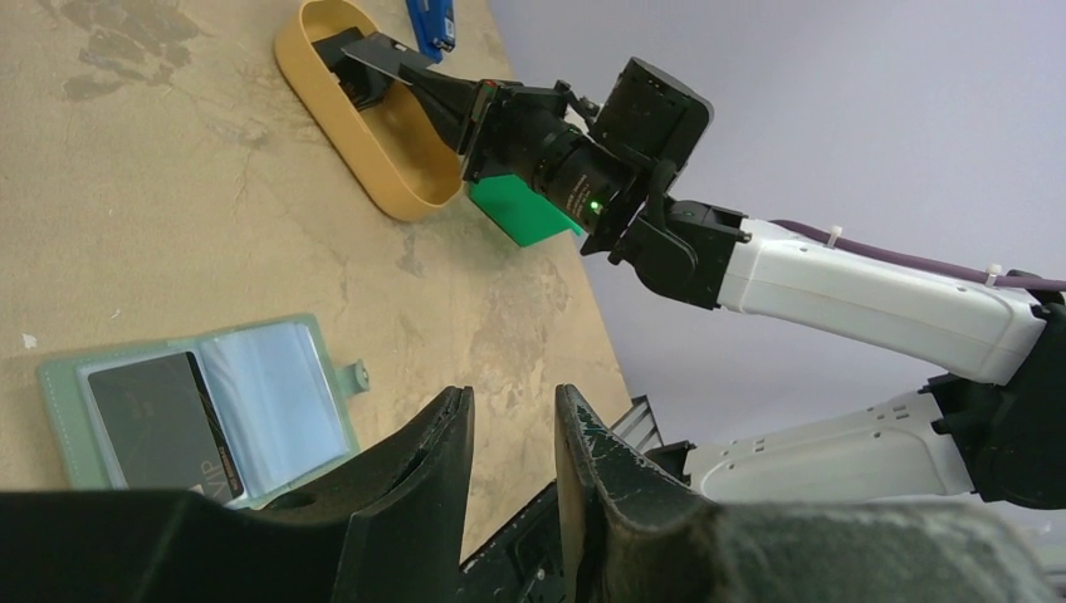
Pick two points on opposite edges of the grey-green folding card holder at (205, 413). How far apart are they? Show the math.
Physical size ≈ 15.7 cm
Edges: (61, 449), (346, 398)
Size in pixels = sqrt((346 - 61)^2 + (449 - 398)^2) = 290 px
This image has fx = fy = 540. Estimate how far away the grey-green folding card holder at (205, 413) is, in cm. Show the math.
Depth = focal length * physical size / size in pixels = 540 * 15.7 / 290 = 29.2 cm
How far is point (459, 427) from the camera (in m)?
0.115
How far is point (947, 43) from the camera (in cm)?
58.0
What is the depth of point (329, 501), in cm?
6.9
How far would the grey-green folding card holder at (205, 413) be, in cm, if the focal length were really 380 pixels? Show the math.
Depth = focal length * physical size / size in pixels = 380 * 15.7 / 290 = 20.6 cm
